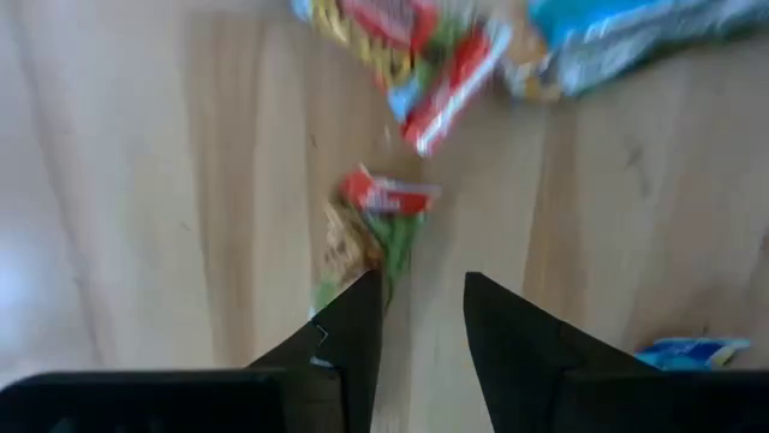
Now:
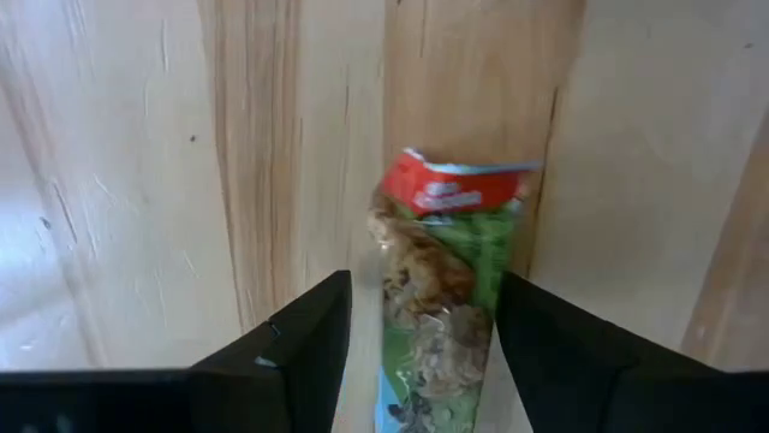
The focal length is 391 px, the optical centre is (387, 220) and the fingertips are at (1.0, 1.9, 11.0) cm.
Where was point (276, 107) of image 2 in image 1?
[238, 210]
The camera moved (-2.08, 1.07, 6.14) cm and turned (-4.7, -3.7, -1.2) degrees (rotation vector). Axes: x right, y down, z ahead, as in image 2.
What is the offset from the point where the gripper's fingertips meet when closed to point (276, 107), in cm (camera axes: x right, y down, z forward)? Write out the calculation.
Same point in image 1: (238, 210)
Lens distortion: small
With the camera's turn undone = (238, 210) rotated by (4.7, 3.7, 1.2) degrees = (266, 176)
Disparity in y = 176 - 107 = 69 px
Pixels from centre = 176 - 220 = -44 px
Depth = (focal length · move down - pixels from centre · move ahead) / disparity = (391 · 1.07 - (-44) · 6.14) / 69 = (418.37 - (-270.16)) / 69 = 688.53 / 69 = 10.0 cm
Right of the camera = (x - centre x) · depth / focal length = (276 - 387) · 10.0 / 391 = -2.8 cm
Down from the camera = (y - centre y) · depth / focal length = (107 - 220) · 10.0 / 391 = -2.9 cm
Offset = (right, down, depth) - fingertips = (-2.8, -2.9, 10.0) - (1.0, 1.9, 11.0) = (-3.8, -4.8, -1.0) cm
Would closing now pinch that exact spot? no
